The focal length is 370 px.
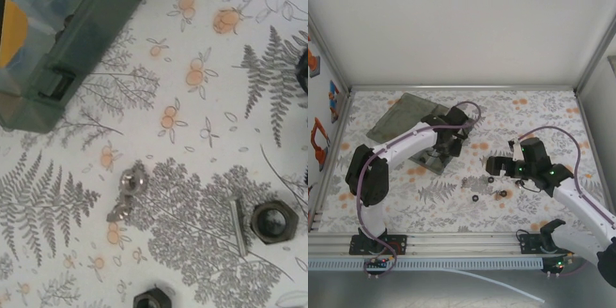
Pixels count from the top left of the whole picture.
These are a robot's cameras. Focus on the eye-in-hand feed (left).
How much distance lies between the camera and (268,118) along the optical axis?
0.758 ft

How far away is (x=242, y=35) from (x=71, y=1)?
0.539ft

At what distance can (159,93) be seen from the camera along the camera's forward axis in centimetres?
27.7

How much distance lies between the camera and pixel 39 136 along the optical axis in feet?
1.125

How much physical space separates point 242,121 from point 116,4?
0.133 m

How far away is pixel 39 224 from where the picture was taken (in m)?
0.328

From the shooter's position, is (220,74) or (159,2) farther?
(159,2)

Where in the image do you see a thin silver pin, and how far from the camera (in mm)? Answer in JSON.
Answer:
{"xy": [238, 224], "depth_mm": 228}

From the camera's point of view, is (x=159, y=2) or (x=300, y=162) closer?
(x=300, y=162)

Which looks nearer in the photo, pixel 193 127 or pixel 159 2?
pixel 193 127

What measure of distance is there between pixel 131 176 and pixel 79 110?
0.280ft

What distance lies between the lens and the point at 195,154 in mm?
255

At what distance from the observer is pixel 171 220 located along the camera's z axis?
259 mm

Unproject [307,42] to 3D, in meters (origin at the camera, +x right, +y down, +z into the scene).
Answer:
(0.094, -0.068, 0.224)

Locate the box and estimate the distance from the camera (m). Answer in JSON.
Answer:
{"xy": [82, 22], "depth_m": 0.269}

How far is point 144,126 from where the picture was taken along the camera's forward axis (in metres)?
0.281

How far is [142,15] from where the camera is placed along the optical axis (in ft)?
0.970

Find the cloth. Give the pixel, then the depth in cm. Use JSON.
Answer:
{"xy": [34, 201], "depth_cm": 33.6}

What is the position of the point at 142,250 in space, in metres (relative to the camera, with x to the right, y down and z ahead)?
(-0.009, 0.069, 0.268)

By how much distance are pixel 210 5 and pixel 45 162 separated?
193mm
